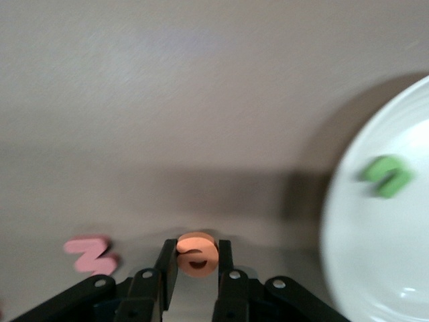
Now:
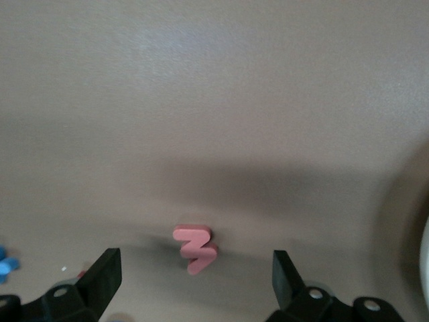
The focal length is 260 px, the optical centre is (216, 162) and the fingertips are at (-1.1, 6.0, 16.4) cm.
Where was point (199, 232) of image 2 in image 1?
[92, 242]
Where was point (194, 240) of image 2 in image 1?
[88, 251]
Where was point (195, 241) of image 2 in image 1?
[89, 252]
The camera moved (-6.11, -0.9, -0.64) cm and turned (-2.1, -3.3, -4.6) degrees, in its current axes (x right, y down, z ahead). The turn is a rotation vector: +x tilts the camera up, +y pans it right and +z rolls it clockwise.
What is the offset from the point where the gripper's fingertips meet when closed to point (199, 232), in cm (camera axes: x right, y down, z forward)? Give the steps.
Match in image 1: (92, 242)
Lens distortion: small
With the camera's turn undone = (92, 242) rotated by (2.1, 3.3, 4.6) degrees = (106, 221)
Disparity in x = 106 - 199 = -93 px
Pixels from centre = 106 - 216 = -110 px
Depth = (focal length * move right - pixels from centre * move ahead) / disparity = (260 * (-6.11) - (-110) * (-0.64)) / (-93) = (-1588.6 - 70.4) / (-93) = -1659 / (-93) = 17.8 cm
Right of the camera = (x - centre x) * depth / focal length = (199 - 216) * 17.8 / 260 = -1.2 cm
Down from the camera = (y - centre y) * depth / focal length = (232 - 162) * 17.8 / 260 = 4.8 cm
Offset = (right, down, depth) - fingertips = (-1.2, 4.8, 17.8) - (-1.1, 6.0, 16.4) = (-0.1, -1.2, 1.4) cm
If I closed now, would that point be between the fingertips? no
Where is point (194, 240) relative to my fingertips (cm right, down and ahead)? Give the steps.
Match in image 1: (88, 251)
Lens distortion: small
With the camera's turn undone = (88, 251) rotated by (2.1, 3.3, 4.6) degrees = (101, 229)
Disparity in x = 101 - 194 = -93 px
Pixels from centre = 101 - 216 = -115 px
Depth = (focal length * move right - pixels from centre * move ahead) / disparity = (260 * (-6.11) - (-115) * (-0.64)) / (-93) = (-1588.6 - 73.6) / (-93) = -1662.2 / (-93) = 17.9 cm
Right of the camera = (x - centre x) * depth / focal length = (194 - 216) * 17.9 / 260 = -1.5 cm
Down from the camera = (y - centre y) * depth / focal length = (240 - 162) * 17.9 / 260 = 5.4 cm
Offset = (right, down, depth) - fingertips = (-1.5, 5.4, 17.9) - (-1.1, 6.0, 16.4) = (-0.4, -0.6, 1.5) cm
If I closed now, would that point be between the fingertips? maybe
